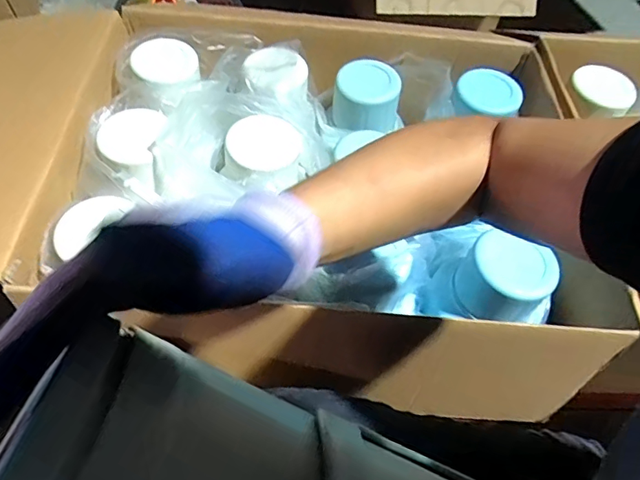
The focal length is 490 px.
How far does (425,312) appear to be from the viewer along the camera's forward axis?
670mm

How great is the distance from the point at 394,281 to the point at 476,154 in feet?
0.881

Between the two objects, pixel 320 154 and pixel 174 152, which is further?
pixel 320 154

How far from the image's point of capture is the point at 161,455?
18.1 centimetres

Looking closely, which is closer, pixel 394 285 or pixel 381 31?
pixel 394 285

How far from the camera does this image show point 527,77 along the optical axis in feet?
2.605

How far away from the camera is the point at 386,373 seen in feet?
2.062

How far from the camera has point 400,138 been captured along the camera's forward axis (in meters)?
0.332

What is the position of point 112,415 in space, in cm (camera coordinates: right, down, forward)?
(-7.5, 6.3, 17.7)

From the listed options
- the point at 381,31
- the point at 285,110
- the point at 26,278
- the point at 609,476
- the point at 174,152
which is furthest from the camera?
the point at 381,31

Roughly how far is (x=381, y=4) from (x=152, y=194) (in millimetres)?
948

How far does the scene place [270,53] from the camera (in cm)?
76.9

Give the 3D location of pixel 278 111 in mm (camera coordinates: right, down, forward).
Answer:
(-59, -184, 700)

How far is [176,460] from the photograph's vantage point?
7.21 inches

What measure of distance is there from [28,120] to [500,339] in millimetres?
679

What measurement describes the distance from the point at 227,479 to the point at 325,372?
445mm

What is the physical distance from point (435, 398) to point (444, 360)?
124 mm

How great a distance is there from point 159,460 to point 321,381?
0.469m

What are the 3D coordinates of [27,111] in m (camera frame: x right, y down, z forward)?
(-0.412, -0.181, 0.678)

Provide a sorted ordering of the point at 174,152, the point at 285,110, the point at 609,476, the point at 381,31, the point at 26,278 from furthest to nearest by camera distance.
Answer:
the point at 381,31 > the point at 285,110 > the point at 174,152 > the point at 26,278 > the point at 609,476

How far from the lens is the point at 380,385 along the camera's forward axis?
2.138ft

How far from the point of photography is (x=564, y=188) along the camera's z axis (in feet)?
0.912

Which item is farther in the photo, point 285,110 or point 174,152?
point 285,110
